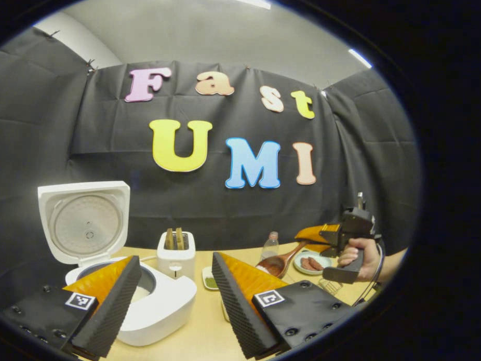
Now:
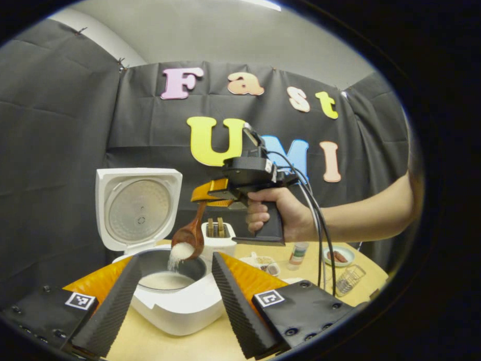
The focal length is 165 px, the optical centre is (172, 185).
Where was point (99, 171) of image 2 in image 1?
[39, 189]
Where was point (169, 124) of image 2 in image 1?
[131, 128]
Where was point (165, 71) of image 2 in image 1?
[132, 73]
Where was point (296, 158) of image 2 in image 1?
[267, 161]
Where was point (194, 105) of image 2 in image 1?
[158, 107]
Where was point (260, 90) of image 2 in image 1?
[230, 90]
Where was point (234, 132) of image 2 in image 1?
[199, 135]
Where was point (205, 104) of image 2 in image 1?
[170, 105]
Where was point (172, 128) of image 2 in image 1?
[135, 132]
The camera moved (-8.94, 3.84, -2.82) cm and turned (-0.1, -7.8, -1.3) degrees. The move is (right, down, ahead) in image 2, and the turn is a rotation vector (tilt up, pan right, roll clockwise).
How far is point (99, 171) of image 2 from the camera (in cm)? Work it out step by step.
Same point in image 1: (39, 189)
Lens distortion: too large to triangulate
Depth by eye ≈ 34.7 cm
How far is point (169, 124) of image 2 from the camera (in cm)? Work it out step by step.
Same point in image 1: (131, 128)
Lens distortion: too large to triangulate
Depth by eye ≈ 96.3 cm
